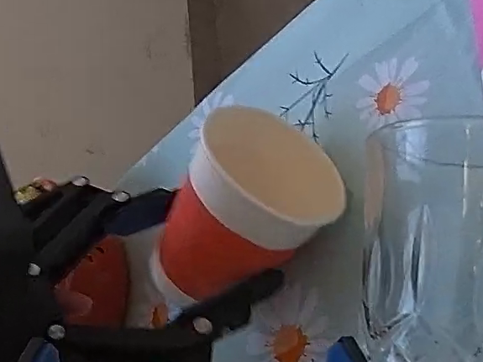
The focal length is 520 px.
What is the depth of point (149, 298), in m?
0.391
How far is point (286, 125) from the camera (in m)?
0.251
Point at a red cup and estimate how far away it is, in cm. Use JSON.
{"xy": [259, 188], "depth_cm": 22.6}
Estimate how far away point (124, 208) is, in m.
0.265
